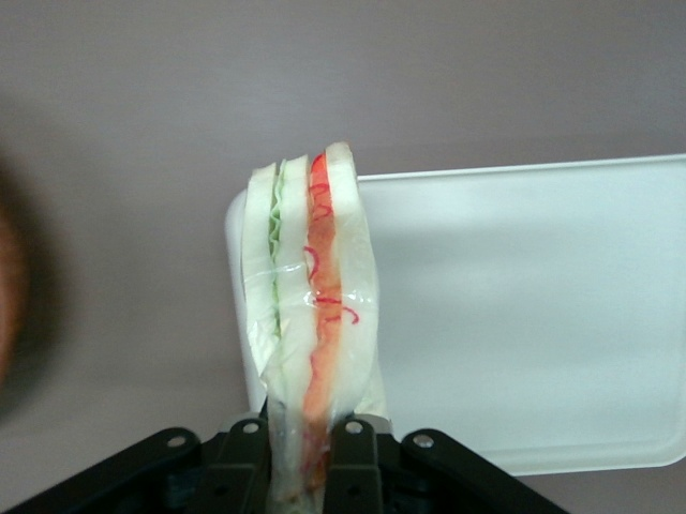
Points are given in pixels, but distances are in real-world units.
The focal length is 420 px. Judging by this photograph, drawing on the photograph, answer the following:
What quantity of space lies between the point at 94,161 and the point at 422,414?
33.2 centimetres

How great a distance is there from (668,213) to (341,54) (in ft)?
0.914

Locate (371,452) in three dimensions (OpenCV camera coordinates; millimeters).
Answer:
(7, 49, 106)

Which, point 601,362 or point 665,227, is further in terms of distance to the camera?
point 601,362

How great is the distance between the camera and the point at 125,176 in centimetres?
31.4

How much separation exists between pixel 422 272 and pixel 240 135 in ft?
0.571

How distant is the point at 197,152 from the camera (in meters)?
0.311

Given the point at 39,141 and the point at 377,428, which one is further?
the point at 39,141

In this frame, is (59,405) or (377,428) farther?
(59,405)

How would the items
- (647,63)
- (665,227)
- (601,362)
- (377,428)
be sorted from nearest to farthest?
1. (377,428)
2. (647,63)
3. (665,227)
4. (601,362)

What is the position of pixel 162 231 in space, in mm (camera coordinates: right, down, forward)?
(-143, -24, 324)

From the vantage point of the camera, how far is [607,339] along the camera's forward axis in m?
0.343

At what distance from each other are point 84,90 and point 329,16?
0.186m

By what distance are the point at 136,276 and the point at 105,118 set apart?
0.121 meters

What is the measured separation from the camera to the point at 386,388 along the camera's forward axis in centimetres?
35.0

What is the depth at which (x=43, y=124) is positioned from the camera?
306 millimetres

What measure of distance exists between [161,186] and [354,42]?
7.03 inches

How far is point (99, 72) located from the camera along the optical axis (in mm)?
299

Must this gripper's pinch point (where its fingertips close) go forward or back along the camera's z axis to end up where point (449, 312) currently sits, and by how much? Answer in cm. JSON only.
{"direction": "forward", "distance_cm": 17.3}

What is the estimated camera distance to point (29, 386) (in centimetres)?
35.0

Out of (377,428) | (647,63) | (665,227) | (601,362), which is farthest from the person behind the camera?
(601,362)

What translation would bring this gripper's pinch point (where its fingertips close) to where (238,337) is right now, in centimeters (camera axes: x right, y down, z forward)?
(-7.7, 1.0, 18.0)

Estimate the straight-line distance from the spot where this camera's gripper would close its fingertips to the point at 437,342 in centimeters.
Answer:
19.9

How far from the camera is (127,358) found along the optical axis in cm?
34.6

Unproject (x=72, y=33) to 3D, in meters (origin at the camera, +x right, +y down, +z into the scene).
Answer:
(-0.194, -0.162, 0.293)

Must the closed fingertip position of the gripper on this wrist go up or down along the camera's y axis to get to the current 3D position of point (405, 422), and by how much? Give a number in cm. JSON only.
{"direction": "down", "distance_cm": 8.5}

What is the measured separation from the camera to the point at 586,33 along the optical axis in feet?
0.966
